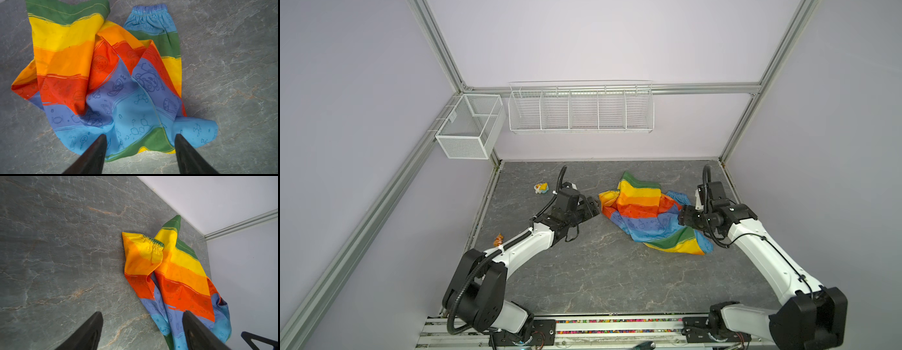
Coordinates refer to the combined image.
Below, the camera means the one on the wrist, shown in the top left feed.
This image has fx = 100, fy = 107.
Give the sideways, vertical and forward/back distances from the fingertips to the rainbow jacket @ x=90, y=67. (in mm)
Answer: left 83 mm, then up 36 mm, then forward 98 mm
